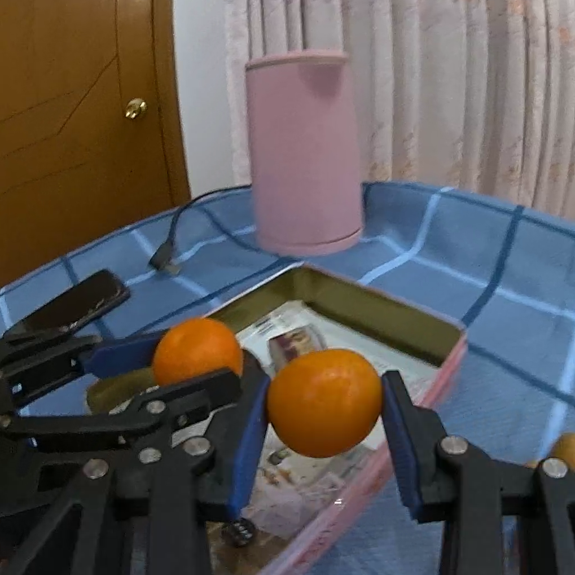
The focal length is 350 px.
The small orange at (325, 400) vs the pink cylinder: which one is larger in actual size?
pink cylinder

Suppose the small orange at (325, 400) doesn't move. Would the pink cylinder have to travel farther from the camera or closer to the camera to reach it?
closer

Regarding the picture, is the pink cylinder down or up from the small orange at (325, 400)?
up

